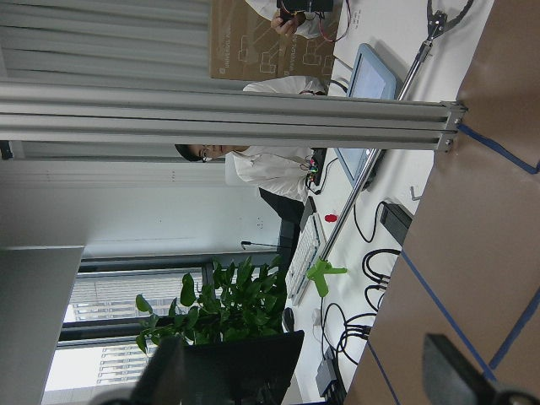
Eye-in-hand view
Identify the one closer to the camera: point x=514, y=197 or point x=300, y=263. point x=514, y=197
Quick one: depth of point x=35, y=33? 2.815 m
I'd like to know which is nearer the camera: point x=382, y=89 or point x=348, y=81. point x=382, y=89
